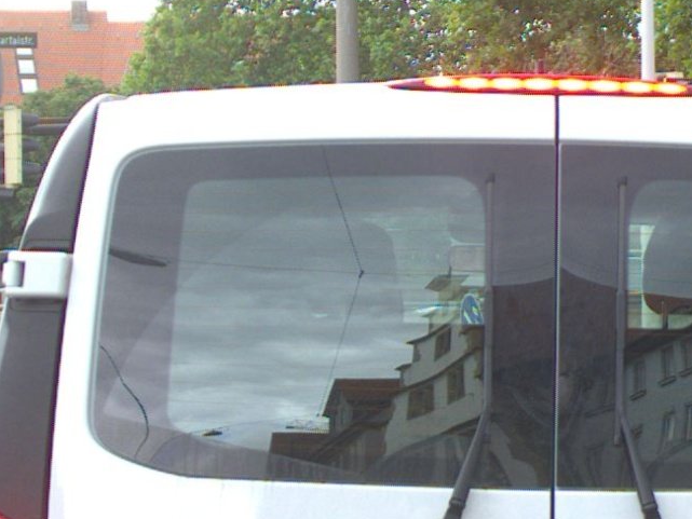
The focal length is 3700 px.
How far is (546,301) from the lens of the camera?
5.50 meters

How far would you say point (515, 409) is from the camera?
5456 mm

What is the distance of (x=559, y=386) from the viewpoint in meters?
5.48

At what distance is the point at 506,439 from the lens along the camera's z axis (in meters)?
5.44

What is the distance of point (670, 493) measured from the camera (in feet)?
17.8

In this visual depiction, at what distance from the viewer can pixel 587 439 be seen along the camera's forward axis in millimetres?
5442

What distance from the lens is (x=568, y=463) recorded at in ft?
17.8

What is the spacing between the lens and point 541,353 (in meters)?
5.43

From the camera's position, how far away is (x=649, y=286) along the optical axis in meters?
5.41
